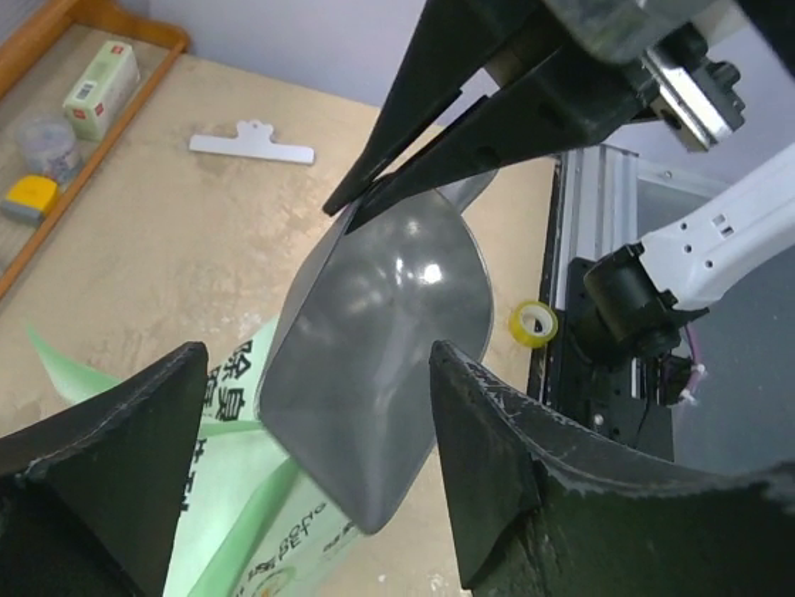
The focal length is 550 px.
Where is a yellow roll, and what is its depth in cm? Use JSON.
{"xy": [531, 323], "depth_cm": 58.0}
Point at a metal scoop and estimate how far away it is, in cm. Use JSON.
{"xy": [384, 290], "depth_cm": 22.8}
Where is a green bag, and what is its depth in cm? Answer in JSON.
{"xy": [260, 533], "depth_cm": 20.1}
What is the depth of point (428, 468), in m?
0.499
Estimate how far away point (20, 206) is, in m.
0.573
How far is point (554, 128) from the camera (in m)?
0.128
